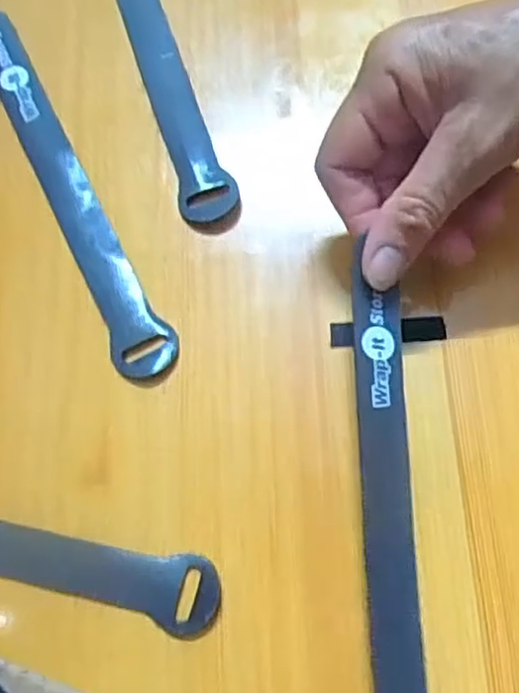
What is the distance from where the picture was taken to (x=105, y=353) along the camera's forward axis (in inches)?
10.99

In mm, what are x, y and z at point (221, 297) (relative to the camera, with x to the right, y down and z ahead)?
(-16, -20, 286)

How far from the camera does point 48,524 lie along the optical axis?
258mm

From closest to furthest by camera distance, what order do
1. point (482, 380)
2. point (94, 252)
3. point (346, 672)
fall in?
point (346, 672), point (482, 380), point (94, 252)

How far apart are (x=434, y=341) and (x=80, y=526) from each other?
15.7 centimetres

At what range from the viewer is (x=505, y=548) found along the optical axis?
9.59 inches

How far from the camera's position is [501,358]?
10.42 inches

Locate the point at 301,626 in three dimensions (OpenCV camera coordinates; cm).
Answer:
(1.5, 10.3, 23.6)

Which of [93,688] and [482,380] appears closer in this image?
[93,688]

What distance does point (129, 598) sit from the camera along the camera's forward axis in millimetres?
245

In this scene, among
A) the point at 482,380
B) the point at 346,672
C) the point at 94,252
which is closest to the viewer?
the point at 346,672

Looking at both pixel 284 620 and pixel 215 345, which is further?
pixel 215 345

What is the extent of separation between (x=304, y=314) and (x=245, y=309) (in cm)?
2.5

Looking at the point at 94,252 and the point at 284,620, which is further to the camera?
the point at 94,252

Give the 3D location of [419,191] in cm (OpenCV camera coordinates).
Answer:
(5.7, -5.4, 23.4)

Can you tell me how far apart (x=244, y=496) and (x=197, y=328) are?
2.89 inches

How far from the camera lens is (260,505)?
24.9 cm

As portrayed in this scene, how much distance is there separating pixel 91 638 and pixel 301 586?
79mm

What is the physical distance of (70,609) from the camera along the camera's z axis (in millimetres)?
247

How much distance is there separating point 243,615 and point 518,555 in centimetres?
10.7

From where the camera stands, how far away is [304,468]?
0.251 meters

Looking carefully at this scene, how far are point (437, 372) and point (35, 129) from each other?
21.0 centimetres

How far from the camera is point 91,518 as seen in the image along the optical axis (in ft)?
0.839
